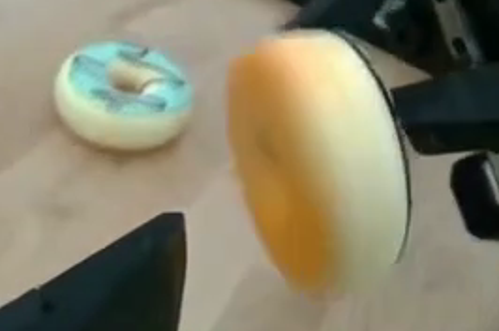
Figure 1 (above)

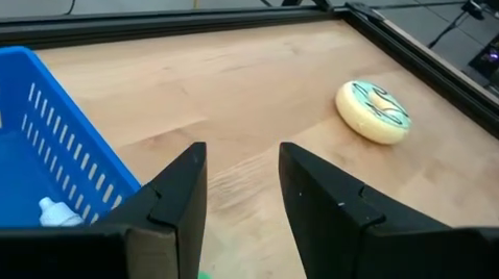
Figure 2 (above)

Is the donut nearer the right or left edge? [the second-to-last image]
Left

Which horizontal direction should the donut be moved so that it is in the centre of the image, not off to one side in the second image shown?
Left

